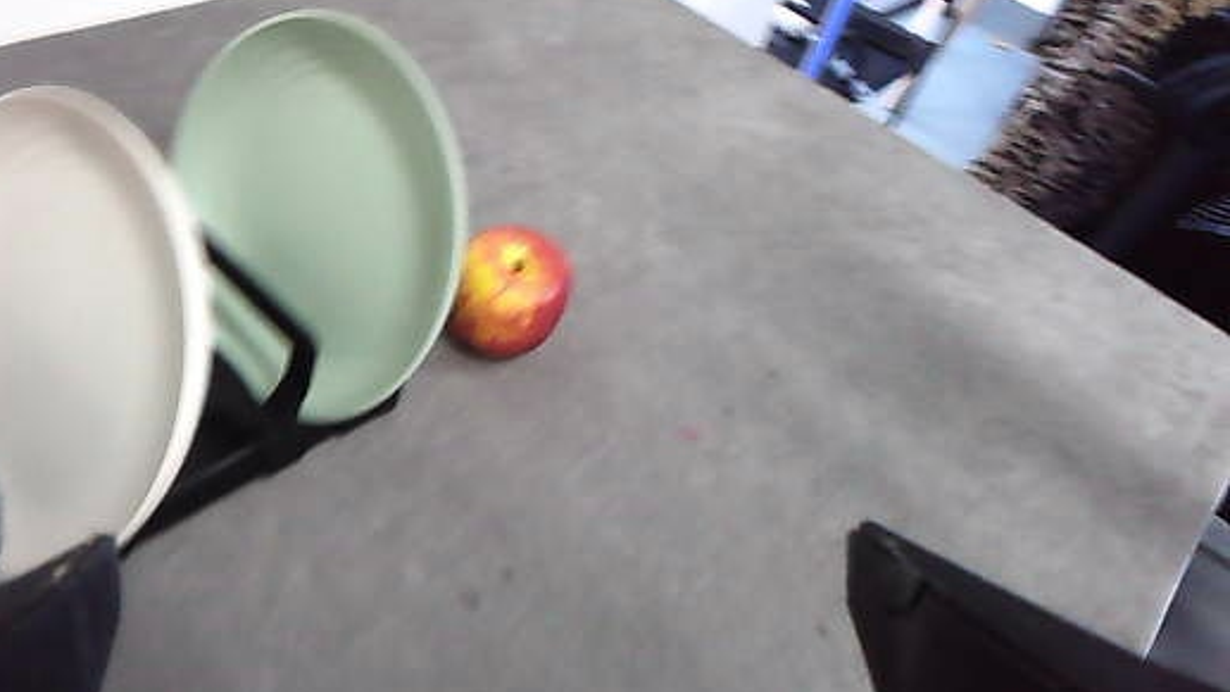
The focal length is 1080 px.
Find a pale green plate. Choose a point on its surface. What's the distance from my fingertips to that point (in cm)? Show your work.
Where the fingertips would meet: pixel (495, 606), depth: about 12.3 cm
Pale green plate: pixel (312, 143), depth: about 56.2 cm
Ahead = object depth - fingertip depth = 56.2 - 12.3 = 43.9 cm
Right of the fingertips: about -9.1 cm
Down from the fingertips: about -13.6 cm
Total distance = sqrt(ahead^2 + right^2 + down^2) = sqrt(43.9^2 + (-9.1)^2 + (-13.6)^2) = 46.9 cm
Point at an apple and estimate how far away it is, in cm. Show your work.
Position in the image: (512, 286)
Opposite edges: (498, 355), (527, 228)
Span in the image = sqrt((527 - 498)^2 + (355 - 228)^2) = 130 px
True span: about 7.7 cm
Depth = focal length * true span / span in the image = 1080 * 7.7 / 130 = 64.0 cm
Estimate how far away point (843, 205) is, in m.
0.859
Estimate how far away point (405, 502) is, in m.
0.558
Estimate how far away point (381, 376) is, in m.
0.532
